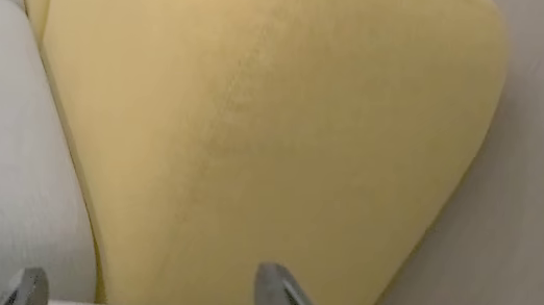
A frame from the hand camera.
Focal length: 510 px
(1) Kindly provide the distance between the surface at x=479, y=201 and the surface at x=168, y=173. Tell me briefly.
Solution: Around 32.3 cm, point to point.
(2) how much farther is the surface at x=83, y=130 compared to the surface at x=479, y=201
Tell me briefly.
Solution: Roughly 12.1 cm.
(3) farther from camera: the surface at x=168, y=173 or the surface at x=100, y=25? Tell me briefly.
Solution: The surface at x=100, y=25 is the more distant one.
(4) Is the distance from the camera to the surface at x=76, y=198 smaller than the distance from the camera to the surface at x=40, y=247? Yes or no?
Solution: no
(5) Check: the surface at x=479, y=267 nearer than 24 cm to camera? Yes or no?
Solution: no
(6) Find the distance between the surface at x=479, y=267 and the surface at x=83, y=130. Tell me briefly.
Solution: I get 51.1 cm.
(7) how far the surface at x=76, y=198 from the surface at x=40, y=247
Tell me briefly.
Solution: Estimated: 11.0 cm.
